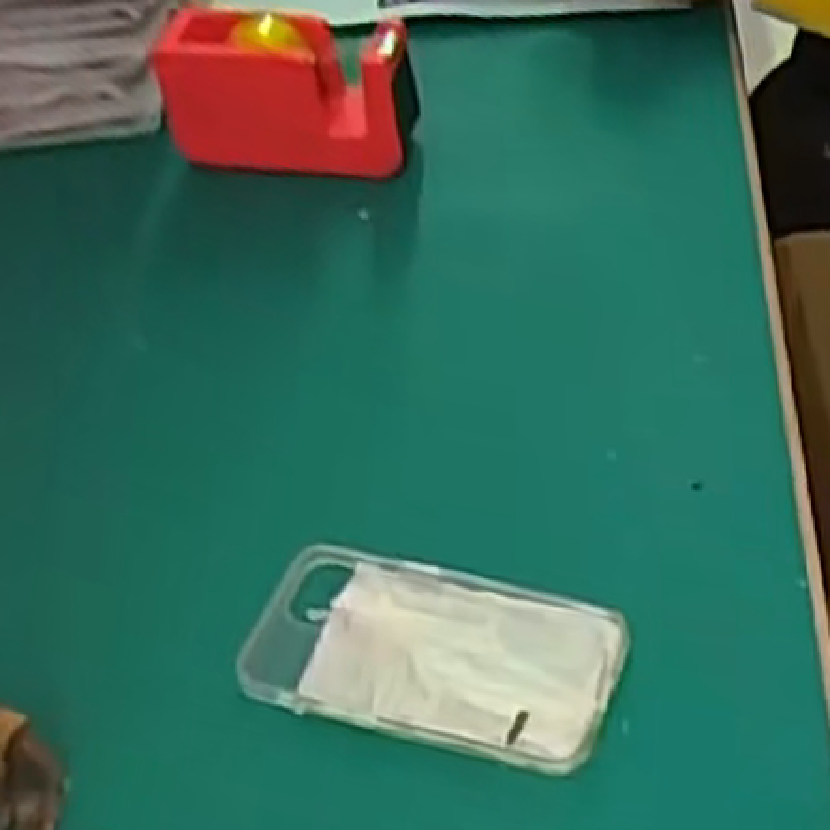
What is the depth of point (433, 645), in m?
0.60
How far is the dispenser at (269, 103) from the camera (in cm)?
81.7
